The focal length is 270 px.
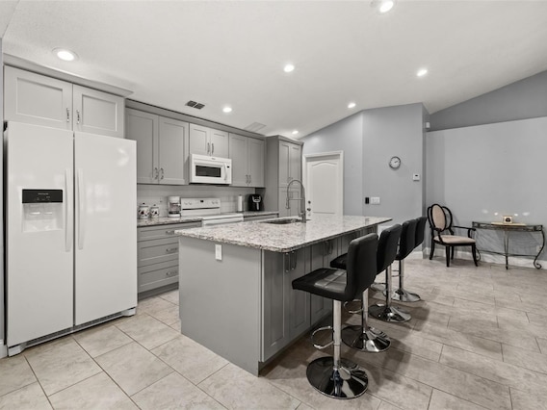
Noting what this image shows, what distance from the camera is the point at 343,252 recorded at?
2.94 meters

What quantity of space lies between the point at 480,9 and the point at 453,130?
2.81 metres

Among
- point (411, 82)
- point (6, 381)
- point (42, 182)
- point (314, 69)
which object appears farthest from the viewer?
point (411, 82)

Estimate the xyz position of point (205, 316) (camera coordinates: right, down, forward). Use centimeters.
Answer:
(-54, 88, 217)

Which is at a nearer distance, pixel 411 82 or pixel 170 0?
pixel 170 0

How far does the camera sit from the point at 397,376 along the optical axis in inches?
71.9

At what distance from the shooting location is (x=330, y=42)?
299 centimetres

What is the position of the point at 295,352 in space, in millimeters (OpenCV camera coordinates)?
(167, 1143, 2116)

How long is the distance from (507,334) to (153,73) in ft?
14.0

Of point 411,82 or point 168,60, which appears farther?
point 411,82

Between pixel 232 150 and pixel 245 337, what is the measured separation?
11.7 ft

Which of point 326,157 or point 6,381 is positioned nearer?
point 6,381

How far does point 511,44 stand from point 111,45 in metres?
4.82

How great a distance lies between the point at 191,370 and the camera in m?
1.90

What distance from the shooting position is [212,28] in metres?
2.46

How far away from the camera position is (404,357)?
205 cm

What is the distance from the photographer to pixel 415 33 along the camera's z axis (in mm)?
3094

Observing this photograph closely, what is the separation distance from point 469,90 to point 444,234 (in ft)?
8.85

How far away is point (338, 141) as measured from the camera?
18.9 feet

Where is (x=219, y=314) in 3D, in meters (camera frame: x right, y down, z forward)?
(-0.41, 0.82, 2.07)

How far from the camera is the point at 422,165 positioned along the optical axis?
5052mm

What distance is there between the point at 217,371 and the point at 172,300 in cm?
153

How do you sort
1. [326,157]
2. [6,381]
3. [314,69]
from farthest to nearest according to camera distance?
[326,157] → [314,69] → [6,381]
